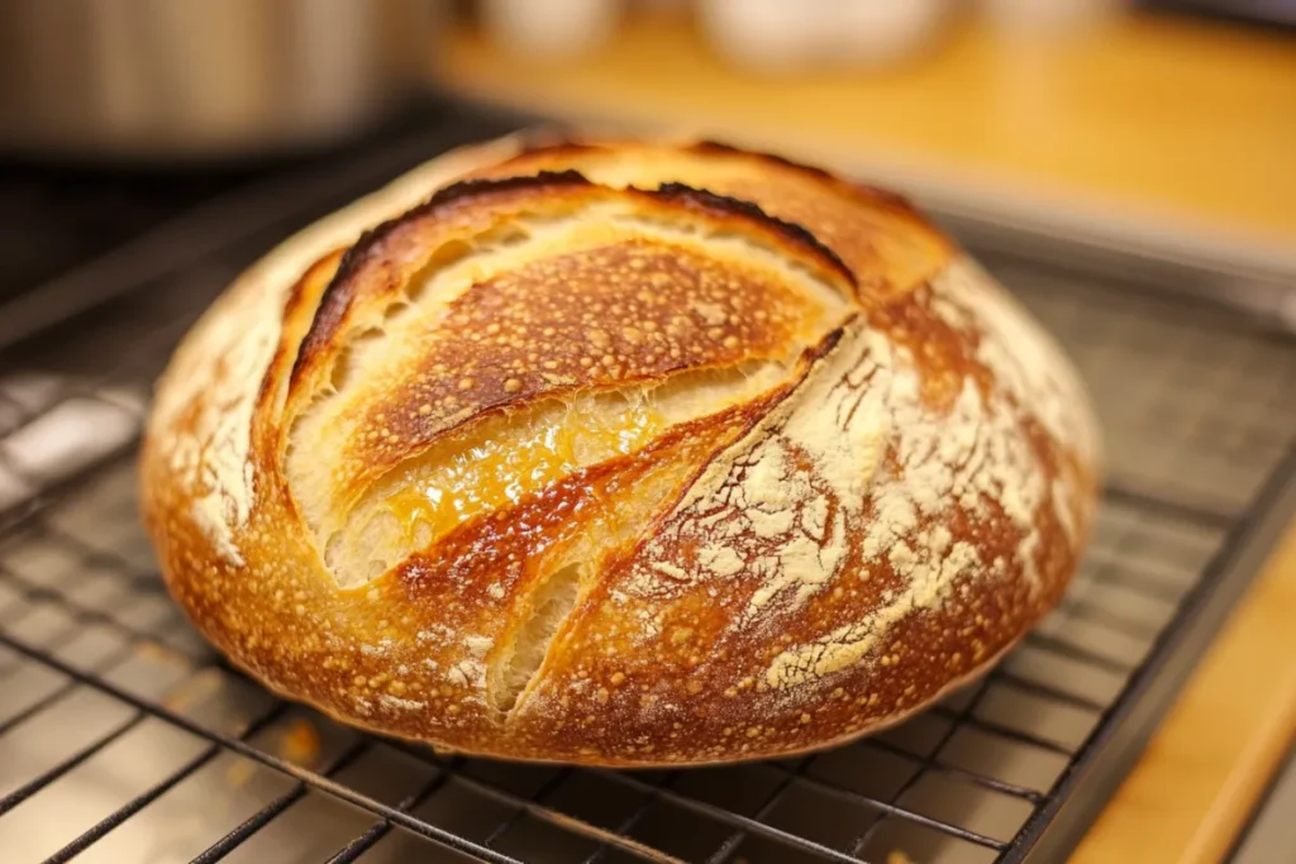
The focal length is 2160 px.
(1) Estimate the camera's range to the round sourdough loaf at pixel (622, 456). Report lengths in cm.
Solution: ~50.2 cm.
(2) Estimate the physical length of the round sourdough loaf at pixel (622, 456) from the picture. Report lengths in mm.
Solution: ~225 mm.
